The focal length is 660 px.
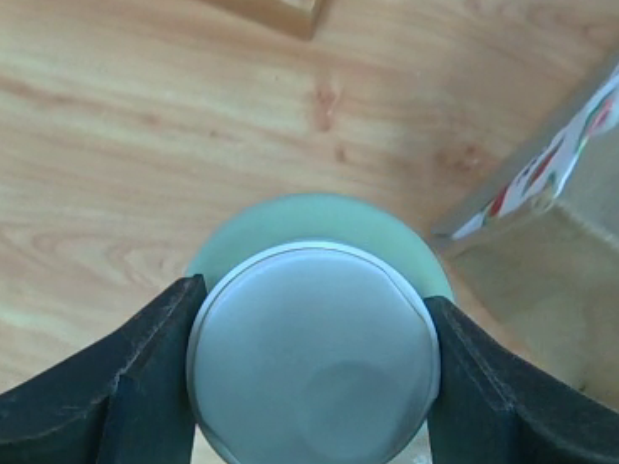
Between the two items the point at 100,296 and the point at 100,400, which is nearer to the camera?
the point at 100,400

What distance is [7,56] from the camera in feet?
1.280

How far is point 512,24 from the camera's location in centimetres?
40.5

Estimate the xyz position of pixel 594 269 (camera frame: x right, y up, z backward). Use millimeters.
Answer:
(115, -15, -262)

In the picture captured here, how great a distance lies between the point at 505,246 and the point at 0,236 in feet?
0.916

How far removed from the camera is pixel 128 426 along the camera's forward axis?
0.090 meters

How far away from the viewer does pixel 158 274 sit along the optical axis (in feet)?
1.248

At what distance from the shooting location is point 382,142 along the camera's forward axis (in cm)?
39.4

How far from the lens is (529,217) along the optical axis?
27.1 centimetres

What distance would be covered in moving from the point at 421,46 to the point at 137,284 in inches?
8.75

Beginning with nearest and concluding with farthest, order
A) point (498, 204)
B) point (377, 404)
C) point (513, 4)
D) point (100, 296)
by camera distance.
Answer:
point (377, 404) < point (498, 204) < point (100, 296) < point (513, 4)

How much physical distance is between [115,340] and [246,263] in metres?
0.028

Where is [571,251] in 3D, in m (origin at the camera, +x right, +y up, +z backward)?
(0.106, -0.008, -0.265)

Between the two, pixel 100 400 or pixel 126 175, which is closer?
pixel 100 400

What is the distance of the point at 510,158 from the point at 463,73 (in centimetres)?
6.0

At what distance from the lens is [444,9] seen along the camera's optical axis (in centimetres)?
40.4

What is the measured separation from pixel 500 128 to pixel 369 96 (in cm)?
8.2

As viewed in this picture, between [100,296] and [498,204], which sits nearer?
[498,204]

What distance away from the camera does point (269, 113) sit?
15.46 inches

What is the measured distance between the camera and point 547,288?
0.313 metres

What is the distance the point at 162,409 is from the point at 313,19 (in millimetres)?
303

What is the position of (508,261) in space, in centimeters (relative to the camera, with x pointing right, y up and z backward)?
(9.8, -1.4, -32.1)

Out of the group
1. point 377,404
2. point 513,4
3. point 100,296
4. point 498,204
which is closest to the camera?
point 377,404
